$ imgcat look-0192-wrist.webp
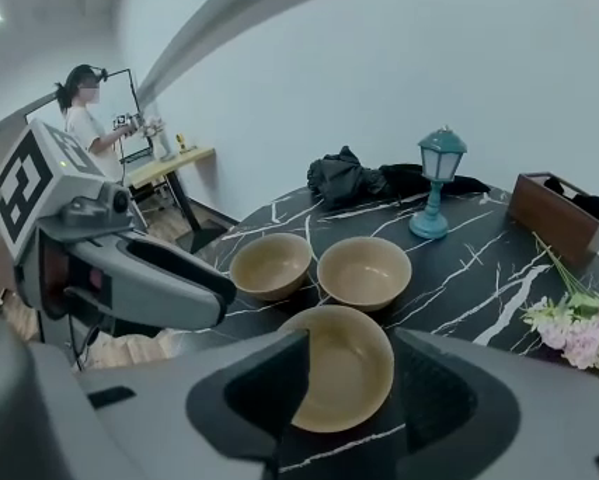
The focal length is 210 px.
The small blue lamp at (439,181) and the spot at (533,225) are 9.8 inches apart.
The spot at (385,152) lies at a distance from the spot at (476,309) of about 23.3 inches.
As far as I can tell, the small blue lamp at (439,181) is 10.8 inches from the camera.
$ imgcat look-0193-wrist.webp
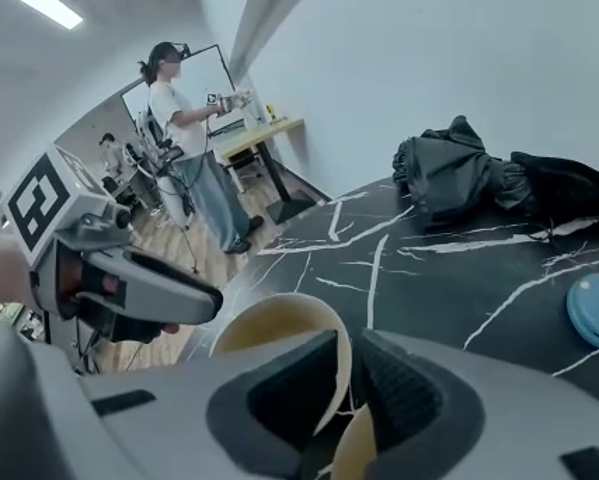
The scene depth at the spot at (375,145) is 30.6 inches.
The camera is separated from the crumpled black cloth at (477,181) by 7.6 inches.
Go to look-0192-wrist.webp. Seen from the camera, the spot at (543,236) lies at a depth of 9.4 inches.
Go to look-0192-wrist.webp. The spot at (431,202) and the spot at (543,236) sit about 10.0 inches from each other.
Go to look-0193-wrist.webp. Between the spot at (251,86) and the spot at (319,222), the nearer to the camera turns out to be the spot at (319,222).
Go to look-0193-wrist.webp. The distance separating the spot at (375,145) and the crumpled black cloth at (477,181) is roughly 26.5 inches.
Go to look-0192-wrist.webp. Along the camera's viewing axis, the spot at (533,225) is 10.2 inches out.
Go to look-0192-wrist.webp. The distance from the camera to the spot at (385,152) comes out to 25.3 inches.
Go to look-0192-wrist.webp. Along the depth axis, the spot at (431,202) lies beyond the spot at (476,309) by 4.3 inches.
